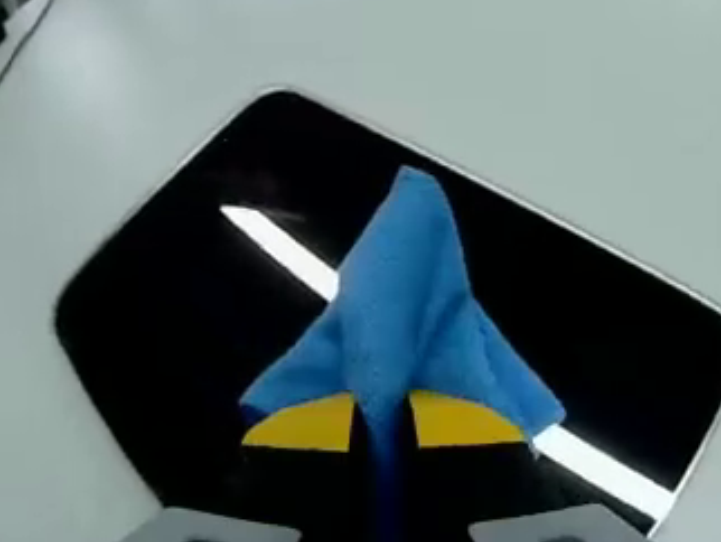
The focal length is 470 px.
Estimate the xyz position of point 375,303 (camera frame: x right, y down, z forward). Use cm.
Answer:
(0.4, 0.8, 11.9)

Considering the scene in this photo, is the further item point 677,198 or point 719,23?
point 719,23

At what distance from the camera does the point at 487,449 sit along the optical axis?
0.086 meters

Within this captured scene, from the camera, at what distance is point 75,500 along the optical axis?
14.8cm

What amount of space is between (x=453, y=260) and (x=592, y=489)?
0.253 ft

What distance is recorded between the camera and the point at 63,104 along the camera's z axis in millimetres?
281

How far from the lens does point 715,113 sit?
0.155 meters

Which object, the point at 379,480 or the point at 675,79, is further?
the point at 675,79

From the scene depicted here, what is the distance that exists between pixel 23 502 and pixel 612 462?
0.729 feet

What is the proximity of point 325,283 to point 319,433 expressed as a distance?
74mm

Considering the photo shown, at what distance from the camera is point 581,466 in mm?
114

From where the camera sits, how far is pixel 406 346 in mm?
115

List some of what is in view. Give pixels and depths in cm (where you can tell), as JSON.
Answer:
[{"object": "blue cloth", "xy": [399, 298], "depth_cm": 11.9}, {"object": "mirror", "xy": [175, 287]}]

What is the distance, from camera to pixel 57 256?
209mm

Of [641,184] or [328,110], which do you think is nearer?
[641,184]

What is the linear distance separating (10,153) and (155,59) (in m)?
0.137

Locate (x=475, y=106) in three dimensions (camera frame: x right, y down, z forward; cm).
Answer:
(4.9, -6.9, 18.8)

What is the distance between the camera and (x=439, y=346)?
0.119 m
